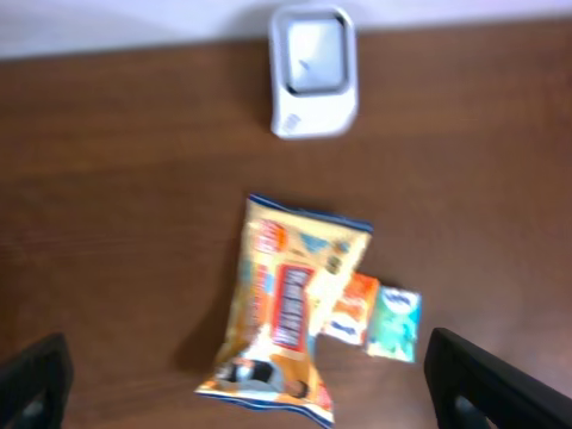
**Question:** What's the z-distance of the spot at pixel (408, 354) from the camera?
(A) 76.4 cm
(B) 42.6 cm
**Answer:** B

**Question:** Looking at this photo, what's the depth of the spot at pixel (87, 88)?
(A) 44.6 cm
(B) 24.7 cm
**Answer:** A

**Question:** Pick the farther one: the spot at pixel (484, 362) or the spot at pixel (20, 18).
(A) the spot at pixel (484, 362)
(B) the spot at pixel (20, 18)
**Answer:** B

